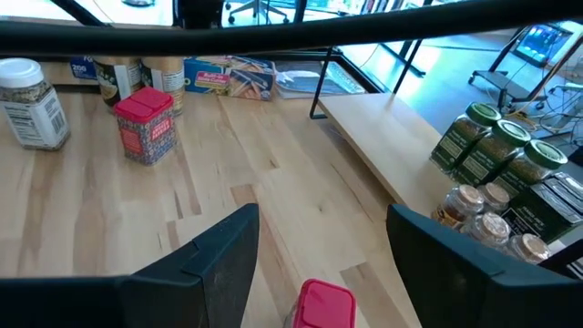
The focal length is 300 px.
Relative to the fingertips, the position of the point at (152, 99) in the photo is higher.
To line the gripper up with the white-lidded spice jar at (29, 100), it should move 31.8 cm to the left and 0.9 cm up.
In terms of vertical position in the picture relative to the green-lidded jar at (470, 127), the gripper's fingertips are further down.
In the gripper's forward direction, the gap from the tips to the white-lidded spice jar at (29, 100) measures 24.1 cm.
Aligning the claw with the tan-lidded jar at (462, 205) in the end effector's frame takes 18.4 cm to the right and 11.0 cm down.
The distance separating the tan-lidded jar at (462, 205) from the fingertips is 30.2 cm.
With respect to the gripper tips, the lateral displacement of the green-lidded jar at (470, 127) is 23.8 cm to the right.
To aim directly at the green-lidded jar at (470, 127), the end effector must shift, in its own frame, down.
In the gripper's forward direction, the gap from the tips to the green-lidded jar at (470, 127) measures 31.8 cm.
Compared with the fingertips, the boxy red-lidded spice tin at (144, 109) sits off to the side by 20.0 cm to the left.
